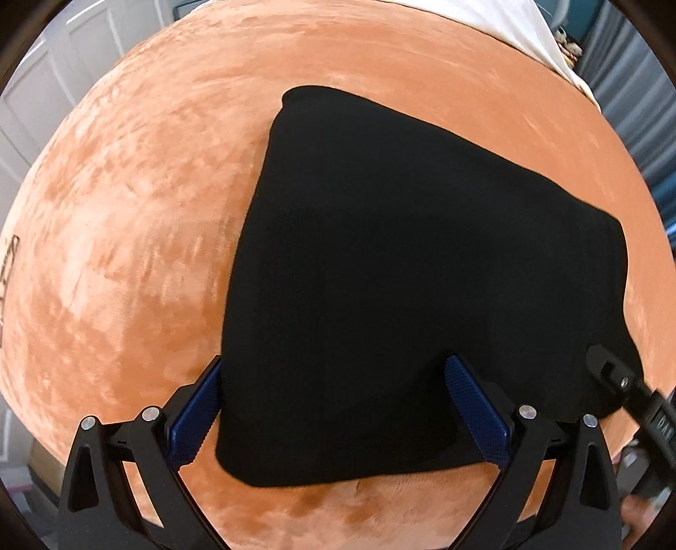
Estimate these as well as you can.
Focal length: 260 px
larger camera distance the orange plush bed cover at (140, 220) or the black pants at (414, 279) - The orange plush bed cover.
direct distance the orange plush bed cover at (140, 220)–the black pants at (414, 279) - 20.0 centimetres.
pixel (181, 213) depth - 16.0 centimetres.
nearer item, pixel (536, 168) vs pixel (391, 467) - Pixel (391, 467).
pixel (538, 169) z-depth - 22.2 centimetres.
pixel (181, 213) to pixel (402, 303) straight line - 16.2 centimetres.
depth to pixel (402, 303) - 12.2 centimetres.
